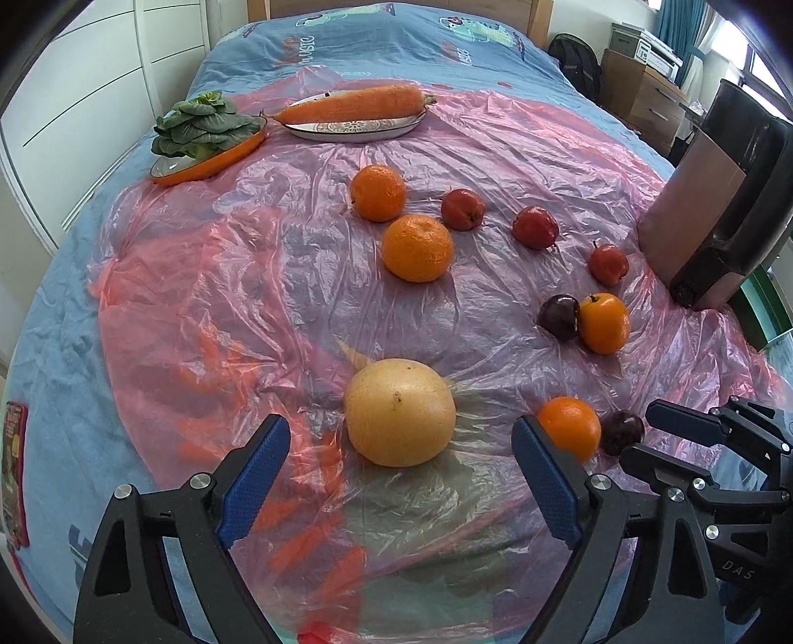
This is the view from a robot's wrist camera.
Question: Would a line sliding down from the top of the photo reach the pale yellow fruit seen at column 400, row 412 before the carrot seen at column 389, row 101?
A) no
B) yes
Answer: A)

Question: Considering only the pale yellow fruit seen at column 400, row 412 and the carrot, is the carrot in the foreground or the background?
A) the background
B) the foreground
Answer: A)

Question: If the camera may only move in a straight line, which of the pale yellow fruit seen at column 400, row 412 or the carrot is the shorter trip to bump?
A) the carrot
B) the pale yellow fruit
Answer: B)

